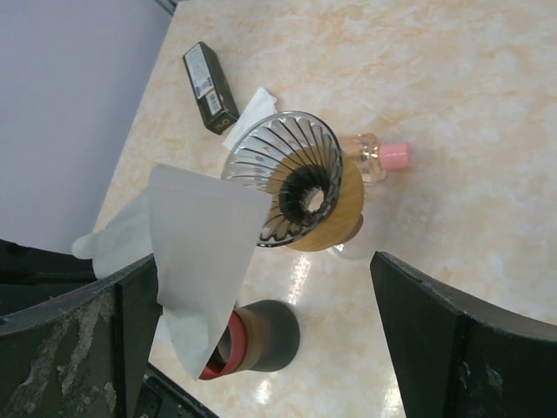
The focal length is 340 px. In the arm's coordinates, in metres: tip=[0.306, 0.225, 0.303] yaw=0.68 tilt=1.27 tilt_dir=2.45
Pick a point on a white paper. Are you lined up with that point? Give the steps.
White paper: at (259, 108)
Where the gripper would land if lowered straight down: (269, 258)
Error right in the image ≈ -0.186 m
Error up in the image ≈ 0.312 m
Image right, in the arm's axes = (cos(yaw), sin(yaw)) = (cos(0.68), sin(0.68)) = (0.778, 0.629)
Image up, in the arm's axes = (-sin(yaw), cos(yaw)) = (-0.629, 0.778)
Move = error right × image right + error up × image up = -0.186 × (0.778, 0.629) + 0.312 × (-0.629, 0.778) = (-0.341, 0.126) m
Target = tip + move = (0.306, 0.225) + (-0.341, 0.126) = (-0.035, 0.351) m
Distance to move = √((-0.341)² + 0.126²) = 0.364 m
Lined up (within 0.02 m)? 0.364 ≥ 0.02, so no
